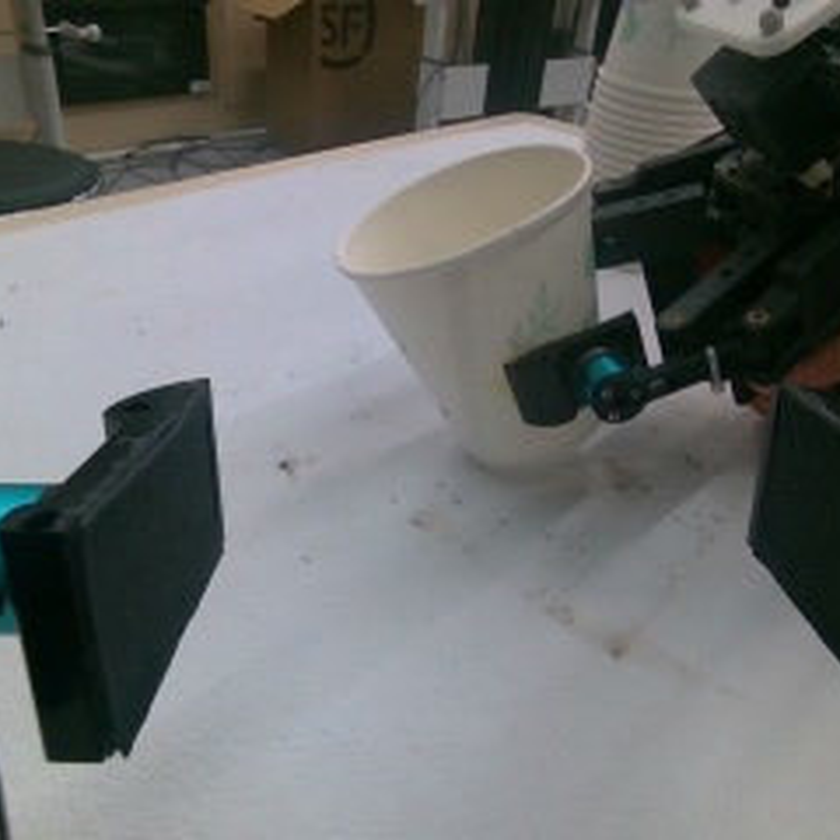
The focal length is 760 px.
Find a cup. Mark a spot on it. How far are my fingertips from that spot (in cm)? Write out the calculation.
Where the fingertips would meet: at (485, 469), depth ≈ 11.4 cm
Cup: at (491, 299), depth ≈ 21.2 cm
Forward = object depth - fingertip depth = 21.2 - 11.4 = 9.8 cm
Right of the fingertips ≈ 1.0 cm
Down from the fingertips ≈ -4.1 cm
Total distance = √(forward² + right² + down²) = √(9.8² + 1.0² + (-4.1)²) = 10.7 cm
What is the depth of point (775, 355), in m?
0.199
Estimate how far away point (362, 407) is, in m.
0.289
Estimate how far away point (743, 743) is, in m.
0.183
